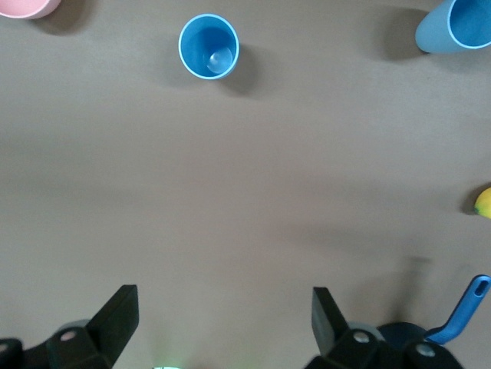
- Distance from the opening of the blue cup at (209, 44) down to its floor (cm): 10.7
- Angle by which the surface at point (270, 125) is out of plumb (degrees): 90
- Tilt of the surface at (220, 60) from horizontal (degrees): 4
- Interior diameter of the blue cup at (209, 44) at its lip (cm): 7.1
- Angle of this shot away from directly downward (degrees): 16
